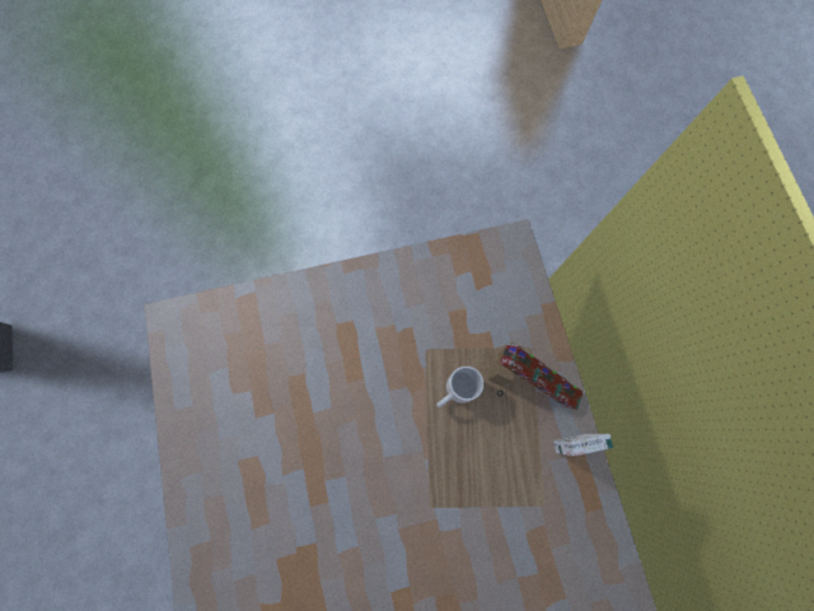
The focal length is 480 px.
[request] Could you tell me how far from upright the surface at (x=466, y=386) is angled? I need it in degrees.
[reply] About 90°.
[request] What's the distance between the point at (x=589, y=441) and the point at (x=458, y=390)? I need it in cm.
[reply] About 26.9 cm.
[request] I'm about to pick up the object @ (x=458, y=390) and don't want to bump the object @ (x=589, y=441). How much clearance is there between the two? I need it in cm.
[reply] About 18.1 cm.
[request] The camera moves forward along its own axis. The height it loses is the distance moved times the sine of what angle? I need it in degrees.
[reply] About 75°.
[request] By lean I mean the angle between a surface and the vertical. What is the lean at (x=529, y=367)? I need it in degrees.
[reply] About 52°.
